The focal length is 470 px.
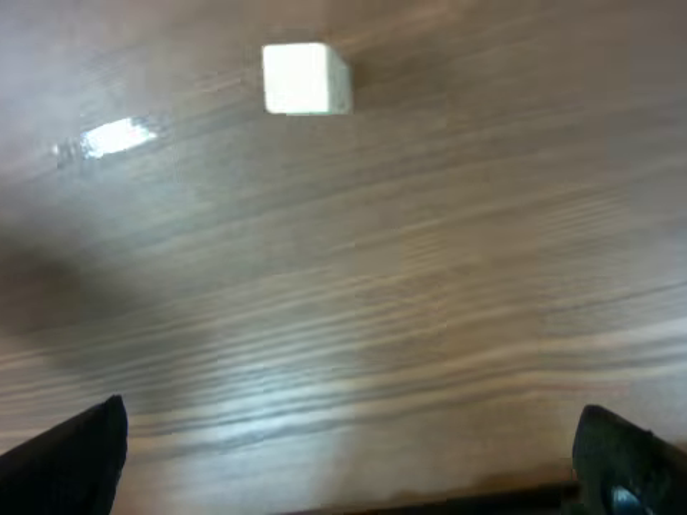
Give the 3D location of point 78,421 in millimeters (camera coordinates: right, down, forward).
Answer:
(-47, 29, 82)

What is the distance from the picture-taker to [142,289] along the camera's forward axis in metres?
0.372

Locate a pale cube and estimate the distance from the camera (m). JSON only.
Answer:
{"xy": [305, 79], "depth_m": 0.219}

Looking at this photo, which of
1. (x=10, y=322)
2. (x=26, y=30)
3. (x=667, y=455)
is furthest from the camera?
(x=10, y=322)

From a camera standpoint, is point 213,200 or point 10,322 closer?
point 213,200

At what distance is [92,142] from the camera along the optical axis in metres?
0.343

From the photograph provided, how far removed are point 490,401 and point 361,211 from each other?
17.4cm

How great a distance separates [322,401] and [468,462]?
0.415 feet

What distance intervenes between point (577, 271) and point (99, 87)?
35.6 cm

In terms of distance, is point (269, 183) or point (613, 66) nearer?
point (613, 66)

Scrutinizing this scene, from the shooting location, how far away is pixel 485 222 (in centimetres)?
31.1

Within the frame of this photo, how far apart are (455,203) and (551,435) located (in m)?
0.195

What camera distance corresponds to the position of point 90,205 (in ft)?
1.174

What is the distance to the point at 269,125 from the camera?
31.7 centimetres

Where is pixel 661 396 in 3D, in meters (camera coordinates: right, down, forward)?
(0.228, 0.100, 0.326)

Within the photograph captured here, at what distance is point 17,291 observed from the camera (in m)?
0.394

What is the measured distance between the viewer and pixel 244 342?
0.371 meters

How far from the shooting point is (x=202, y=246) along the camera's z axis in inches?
13.86
